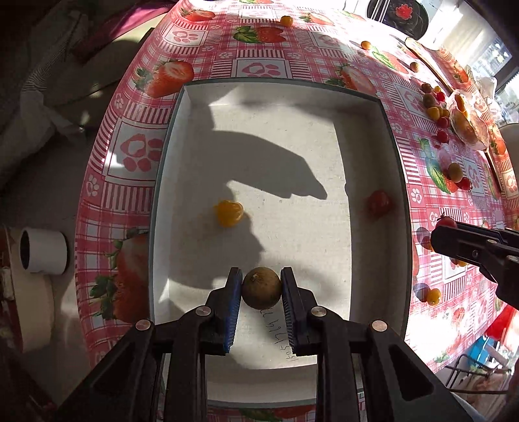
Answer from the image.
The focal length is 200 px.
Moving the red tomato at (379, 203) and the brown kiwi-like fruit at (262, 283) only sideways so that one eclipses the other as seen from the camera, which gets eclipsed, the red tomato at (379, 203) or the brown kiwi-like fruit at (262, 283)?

the red tomato

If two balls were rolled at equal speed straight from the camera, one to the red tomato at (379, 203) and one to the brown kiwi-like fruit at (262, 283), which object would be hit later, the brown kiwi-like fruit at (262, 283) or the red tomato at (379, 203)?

the red tomato

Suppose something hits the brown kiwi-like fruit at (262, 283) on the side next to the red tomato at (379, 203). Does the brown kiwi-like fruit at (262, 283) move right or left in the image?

left

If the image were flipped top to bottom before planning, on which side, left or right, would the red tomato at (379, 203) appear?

right

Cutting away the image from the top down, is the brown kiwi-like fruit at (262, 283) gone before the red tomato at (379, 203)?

no

